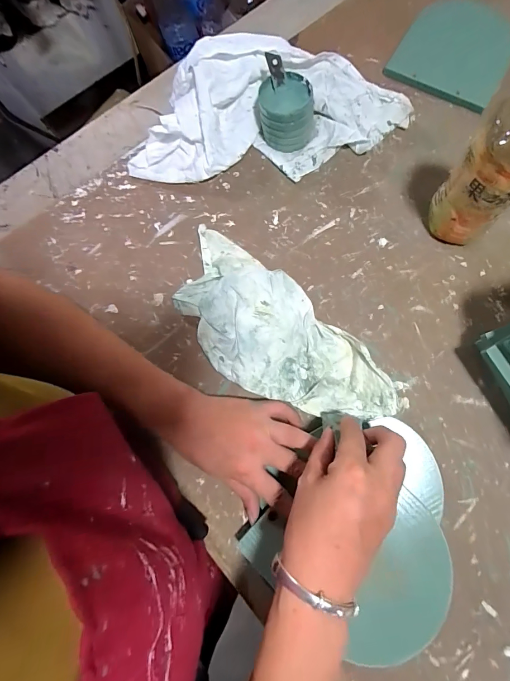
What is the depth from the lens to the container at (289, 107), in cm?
43.2
